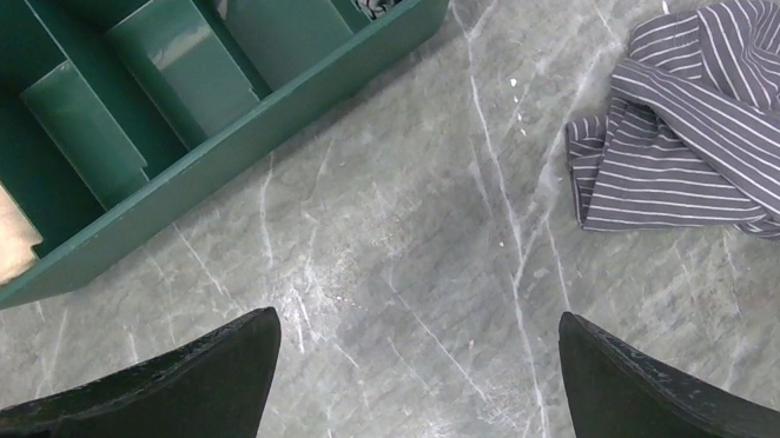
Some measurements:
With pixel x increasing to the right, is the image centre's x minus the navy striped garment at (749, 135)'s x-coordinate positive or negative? negative
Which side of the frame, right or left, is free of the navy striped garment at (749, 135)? left
